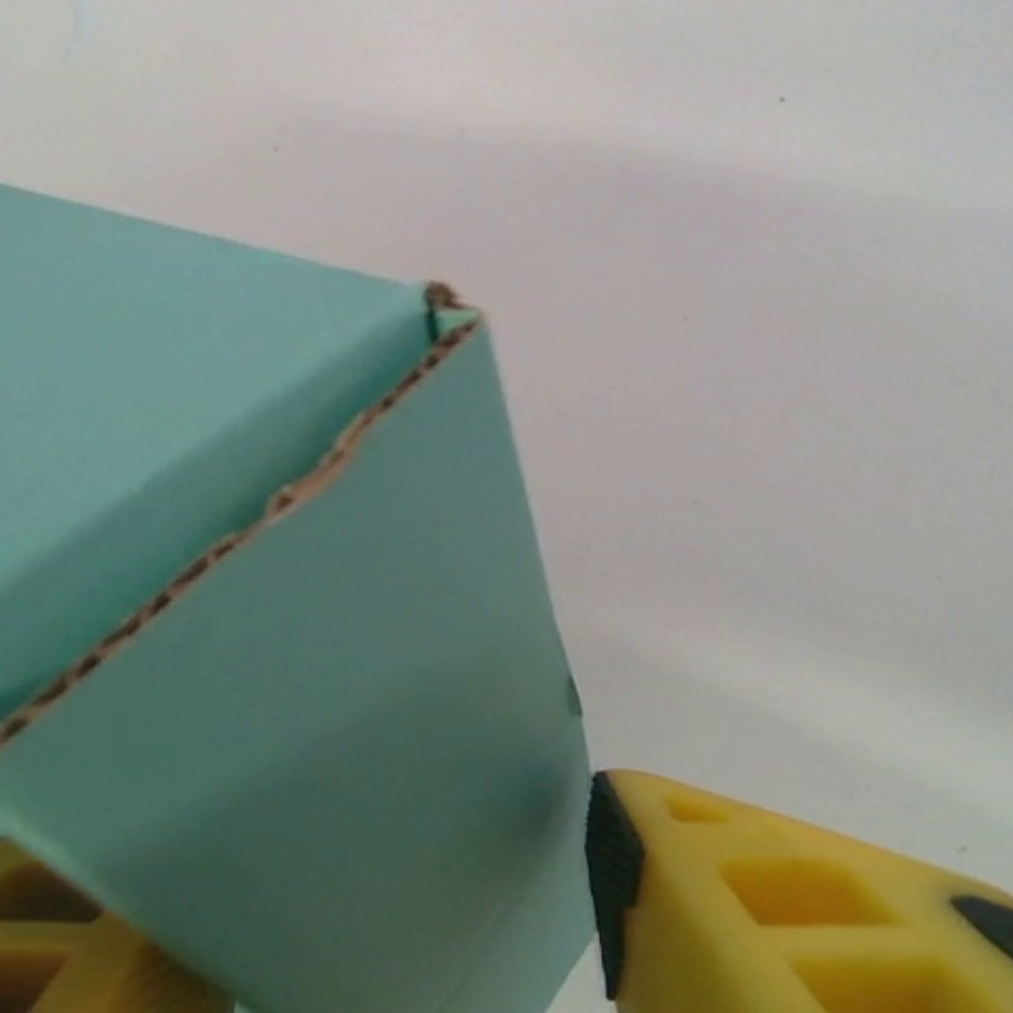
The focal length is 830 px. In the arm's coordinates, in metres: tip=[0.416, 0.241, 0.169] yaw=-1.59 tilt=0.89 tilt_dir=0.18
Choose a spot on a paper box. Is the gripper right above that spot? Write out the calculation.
Paper box: pixel (184, 486)
Going straight down, the gripper lands at: (428, 818)
Offset right in the image: about -0.002 m
Offset up in the image: about 0.017 m
Image right, in the arm's axes = (cos(yaw), sin(yaw)) = (cos(-1.59), sin(-1.59)) = (-0.019, -1.000)
Image up, in the arm's axes = (-sin(yaw), cos(yaw)) = (1.000, -0.019)
Move = offset right * image right + offset up * image up = -0.002 * (-0.019, -1.000) + 0.017 * (1.000, -0.019) = (0.017, 0.002) m
Goal = tip + move = (0.416, 0.241) + (0.017, 0.002) = (0.433, 0.243) m
Distance to move = sqrt(0.017^2 + 0.002^2) = 0.017 m
Lined up (within 0.02 m)? 0.017 < 0.02, so yes
